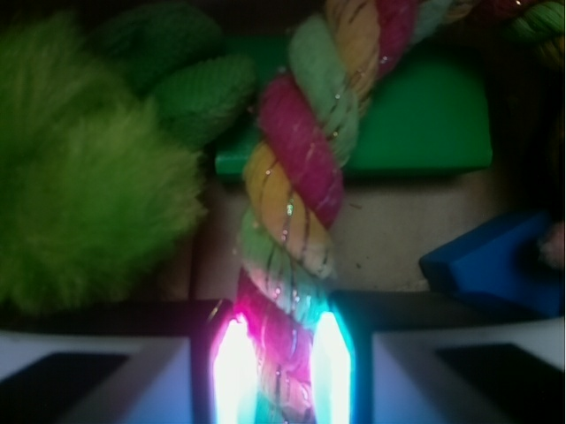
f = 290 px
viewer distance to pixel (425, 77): 6.0 cm
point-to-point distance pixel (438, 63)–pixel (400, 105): 1.4 cm
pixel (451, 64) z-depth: 6.0 cm
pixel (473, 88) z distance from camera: 6.0 cm
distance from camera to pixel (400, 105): 6.0 cm
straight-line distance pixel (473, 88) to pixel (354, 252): 4.5 cm
